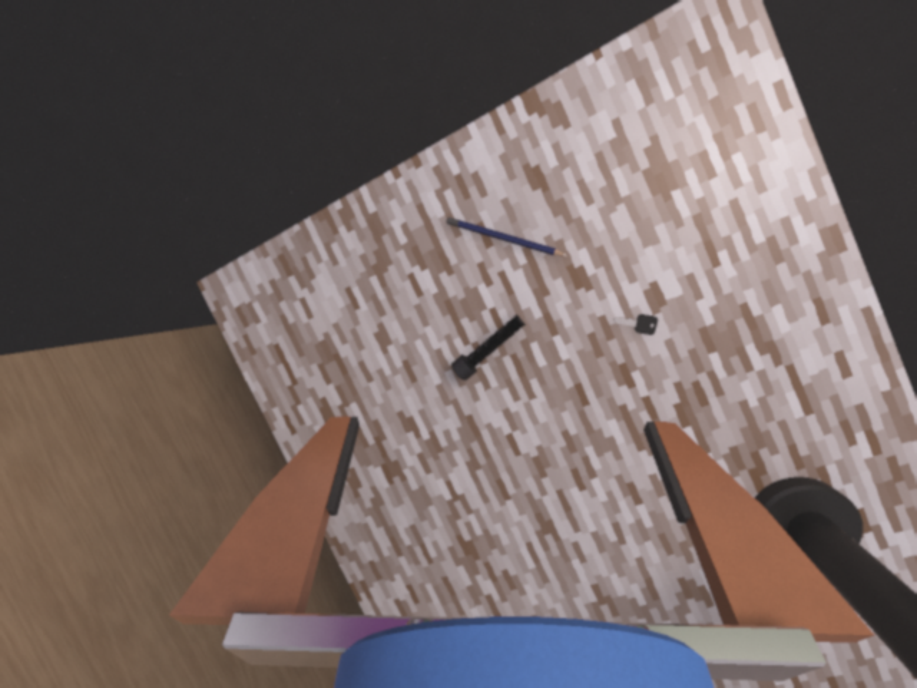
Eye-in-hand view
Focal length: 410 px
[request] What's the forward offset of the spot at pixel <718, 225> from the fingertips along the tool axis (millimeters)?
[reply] Roughly 288 millimeters.
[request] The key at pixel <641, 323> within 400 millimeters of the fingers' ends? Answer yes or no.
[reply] yes
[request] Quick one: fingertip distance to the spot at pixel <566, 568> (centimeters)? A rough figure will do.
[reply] 43 centimeters.
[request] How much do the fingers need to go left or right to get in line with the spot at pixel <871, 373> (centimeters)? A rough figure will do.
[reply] 36 centimeters right.
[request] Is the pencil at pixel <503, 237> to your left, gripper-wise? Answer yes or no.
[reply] no
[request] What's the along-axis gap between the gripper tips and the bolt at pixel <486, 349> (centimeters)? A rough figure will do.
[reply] Estimated 23 centimeters.
